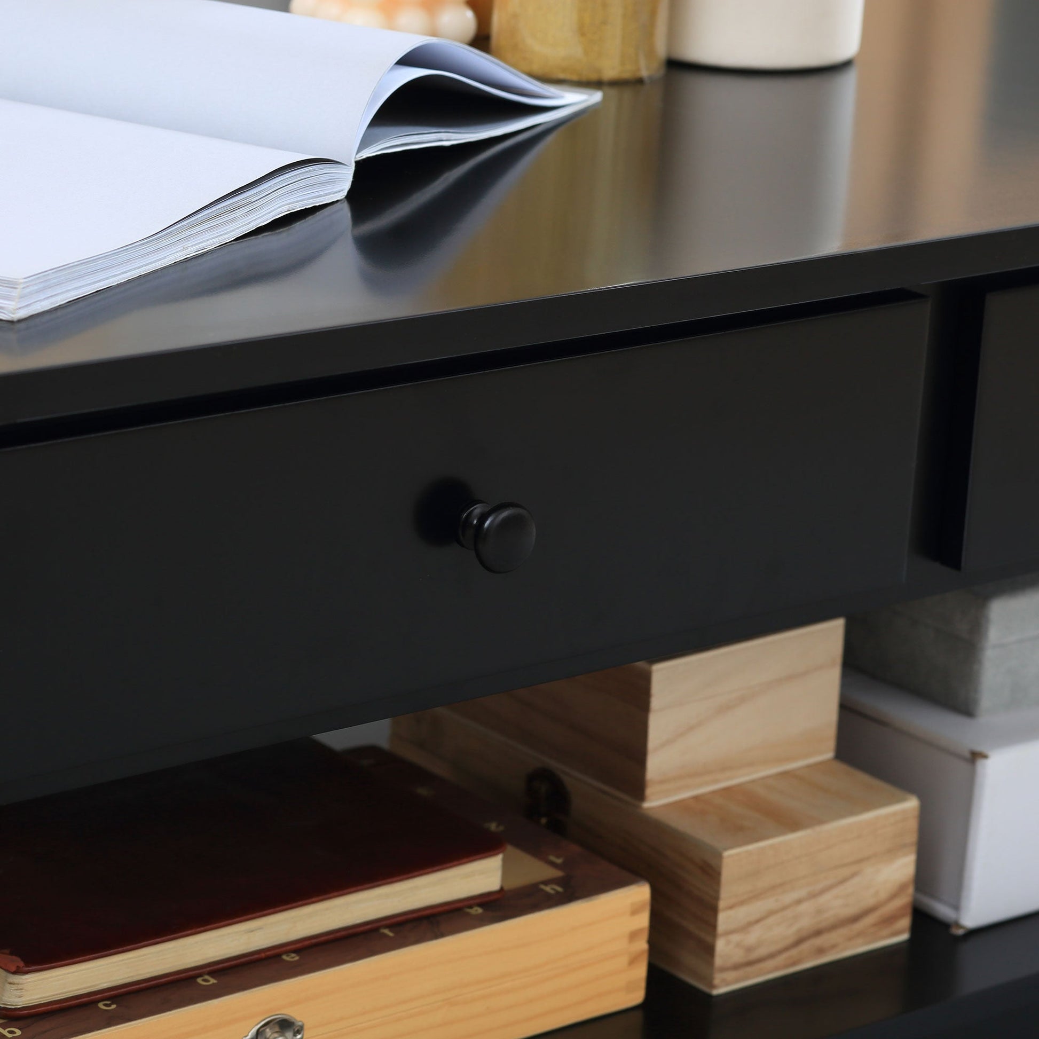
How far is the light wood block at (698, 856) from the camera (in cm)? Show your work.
Opposite edges: (391, 747), (917, 813)
Real size ≈ 23.5 cm
Size in pixels = sqrt((917 - 391)^2 + (813 - 747)^2) = 530 px
Focal length ≈ 4650 px
Depth = focal length * real size / size in pixels = 4650 * 23.5 / 530 = 206.2 cm
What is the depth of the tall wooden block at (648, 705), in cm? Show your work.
Opposite edges: (452, 708), (843, 622)
Real size ≈ 17.9 cm
Size in pixels = sqrt((843 - 452)^2 + (708 - 622)^2) = 400 px
Depth = focal length * real size / size in pixels = 4650 * 17.9 / 400 = 208.1 cm
